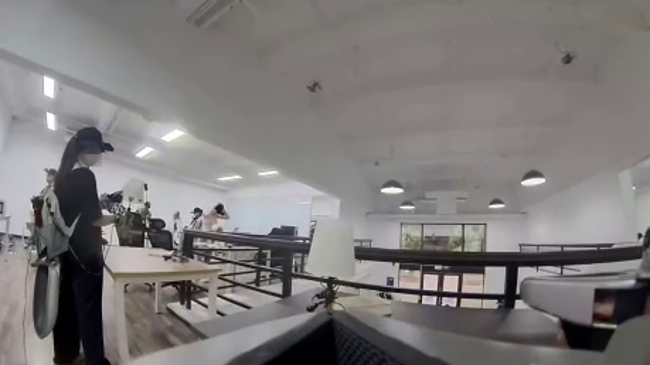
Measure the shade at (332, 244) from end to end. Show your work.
Real size ≈ 17.5 cm
Endpoints: (329, 277), (336, 219)
Apparent size = √((336 − 329)² + (277 − 219)²) = 58 px
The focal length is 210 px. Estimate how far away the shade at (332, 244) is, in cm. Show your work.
Distance from the camera = focal length × real size / apparent size = 210 × 17.5 / 58 = 63.4 cm
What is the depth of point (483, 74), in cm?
242.4
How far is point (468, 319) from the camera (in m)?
0.712
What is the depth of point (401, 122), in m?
4.073
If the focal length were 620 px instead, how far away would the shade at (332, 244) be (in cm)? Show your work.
Distance from the camera = focal length × real size / apparent size = 620 × 17.5 / 58 = 187.1 cm
